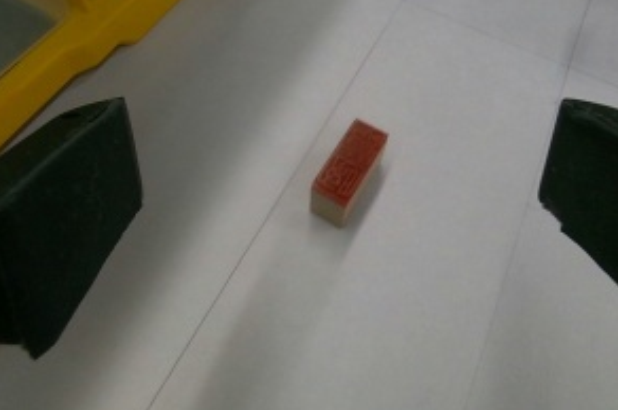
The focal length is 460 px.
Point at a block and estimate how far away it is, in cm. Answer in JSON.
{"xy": [348, 172], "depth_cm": 17.0}
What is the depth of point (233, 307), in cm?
16.5
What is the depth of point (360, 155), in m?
0.174
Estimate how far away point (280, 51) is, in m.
0.227
